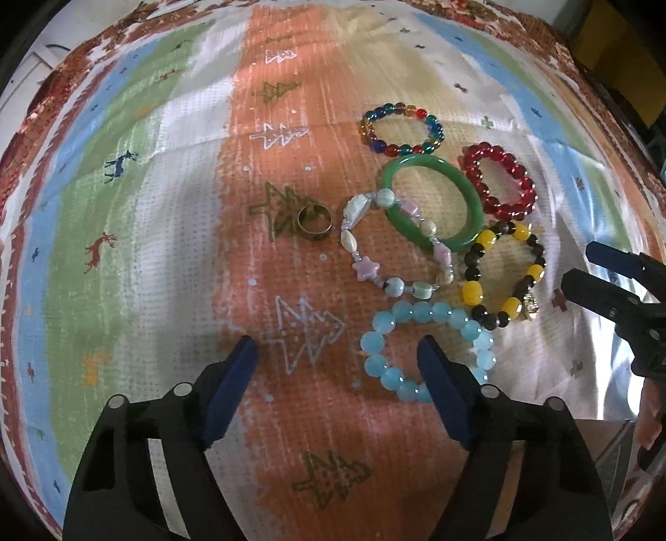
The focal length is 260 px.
Prompt: What depth would a depth sensor at the camera report for point (170, 249)?
(a) 126 mm (b) 72 mm
Response: a

Prompt: Give an estimate of the distance between point (229, 168) and point (396, 249).
(a) 253 mm (b) 548 mm (c) 117 mm
Response: c

Prompt: camera to point (459, 236) distance pls
(a) 147 mm (b) 76 mm
Response: a

